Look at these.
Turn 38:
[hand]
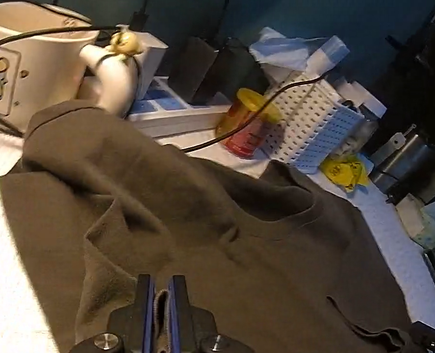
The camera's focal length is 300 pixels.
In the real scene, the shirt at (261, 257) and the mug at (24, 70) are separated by 22.0 centimeters, point to point.
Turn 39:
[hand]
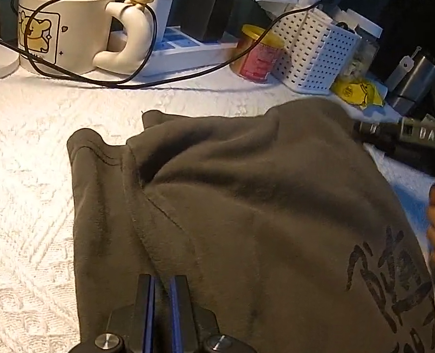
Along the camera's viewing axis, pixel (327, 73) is 39.7 centimeters out.
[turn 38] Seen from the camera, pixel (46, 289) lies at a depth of 11.1 centimeters.
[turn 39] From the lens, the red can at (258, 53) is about 33.8 centimeters away.
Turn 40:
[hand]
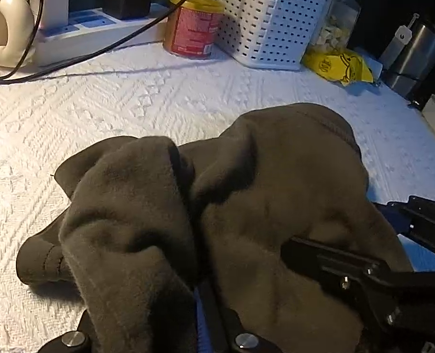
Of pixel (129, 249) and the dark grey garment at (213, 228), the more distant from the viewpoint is the dark grey garment at (213, 228).
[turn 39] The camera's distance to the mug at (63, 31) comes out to 21.2 centimeters.
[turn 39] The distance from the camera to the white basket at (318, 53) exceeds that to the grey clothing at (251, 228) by 19.6 centimeters.
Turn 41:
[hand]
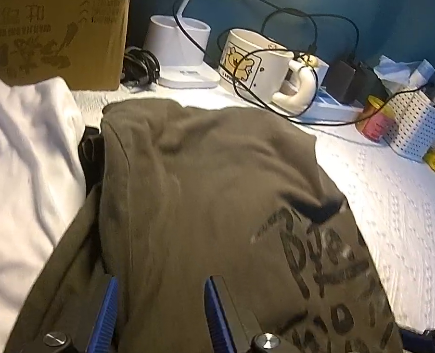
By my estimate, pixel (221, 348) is 7.9 centimeters from the camera.
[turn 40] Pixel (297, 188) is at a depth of 14.9 centimeters.
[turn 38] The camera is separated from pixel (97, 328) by 10.8 centimeters.
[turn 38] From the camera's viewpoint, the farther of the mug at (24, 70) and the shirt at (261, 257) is the shirt.
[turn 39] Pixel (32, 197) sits 15.0 centimeters from the camera.
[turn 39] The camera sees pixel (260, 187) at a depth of 17.5 centimeters.
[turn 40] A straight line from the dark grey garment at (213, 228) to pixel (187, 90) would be 15.7 centimeters long.
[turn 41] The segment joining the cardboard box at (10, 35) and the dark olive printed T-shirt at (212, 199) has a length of 23.6 centimeters.
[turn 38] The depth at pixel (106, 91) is 18.8 centimeters.
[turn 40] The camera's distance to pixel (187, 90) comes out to 24.5 centimeters.
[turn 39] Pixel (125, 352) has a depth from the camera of 6.7 centimeters.
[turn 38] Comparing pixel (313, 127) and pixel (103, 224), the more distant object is pixel (313, 127).
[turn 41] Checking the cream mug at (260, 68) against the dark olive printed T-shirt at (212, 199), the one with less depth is the dark olive printed T-shirt.
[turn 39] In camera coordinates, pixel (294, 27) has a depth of 35.9 centimeters.
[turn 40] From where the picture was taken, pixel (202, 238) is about 11.8 centimeters away.
